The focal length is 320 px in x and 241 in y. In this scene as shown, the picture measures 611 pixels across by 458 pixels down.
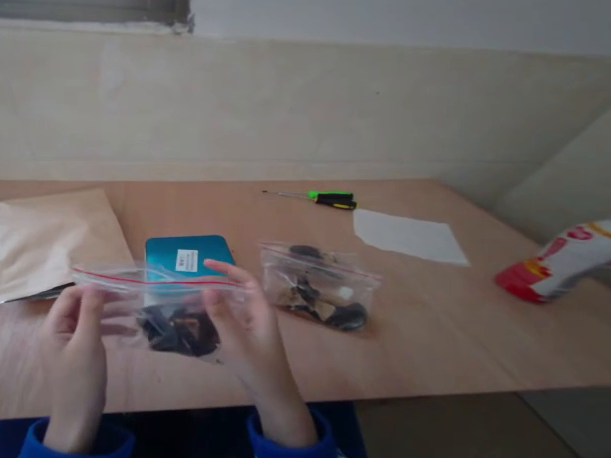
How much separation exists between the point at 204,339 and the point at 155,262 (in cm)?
20.4

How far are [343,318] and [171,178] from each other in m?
0.454

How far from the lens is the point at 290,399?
27.2 cm

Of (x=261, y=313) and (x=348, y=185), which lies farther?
(x=348, y=185)

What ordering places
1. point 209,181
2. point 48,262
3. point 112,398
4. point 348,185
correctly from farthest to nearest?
1. point 348,185
2. point 209,181
3. point 48,262
4. point 112,398

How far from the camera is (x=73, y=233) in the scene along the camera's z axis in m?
0.398

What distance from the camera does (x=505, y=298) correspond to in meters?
0.624

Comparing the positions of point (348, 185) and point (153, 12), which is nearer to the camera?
point (153, 12)

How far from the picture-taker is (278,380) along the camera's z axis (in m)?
0.264

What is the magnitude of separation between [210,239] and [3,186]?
45.6 centimetres

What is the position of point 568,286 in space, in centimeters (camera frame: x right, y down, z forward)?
(31.1, 9.0, 58.1)

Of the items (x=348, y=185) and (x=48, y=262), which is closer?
(x=48, y=262)

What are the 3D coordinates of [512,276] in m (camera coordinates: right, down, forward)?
(0.277, 0.084, 0.625)

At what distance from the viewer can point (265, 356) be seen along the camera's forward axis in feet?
0.860

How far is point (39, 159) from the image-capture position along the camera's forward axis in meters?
0.486

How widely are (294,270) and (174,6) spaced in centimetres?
55.1

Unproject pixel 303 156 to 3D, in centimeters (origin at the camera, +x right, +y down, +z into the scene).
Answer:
(-0.2, -20.8, 71.7)

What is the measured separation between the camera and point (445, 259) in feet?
2.196

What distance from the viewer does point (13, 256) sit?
341mm

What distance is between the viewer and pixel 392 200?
80.7 cm

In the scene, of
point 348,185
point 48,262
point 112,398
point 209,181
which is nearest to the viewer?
point 112,398

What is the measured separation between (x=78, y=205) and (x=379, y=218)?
57.0 centimetres

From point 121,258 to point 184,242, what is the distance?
102 millimetres
